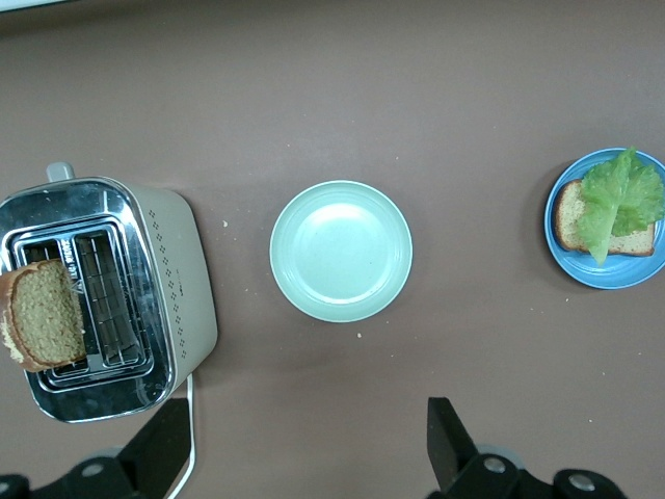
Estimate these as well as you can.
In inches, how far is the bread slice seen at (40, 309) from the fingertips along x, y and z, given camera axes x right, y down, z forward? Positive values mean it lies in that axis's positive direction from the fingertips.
(-10.8, -0.3, 8.7)

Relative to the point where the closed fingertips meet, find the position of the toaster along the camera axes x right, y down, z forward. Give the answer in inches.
(-7.8, -3.0, 9.3)

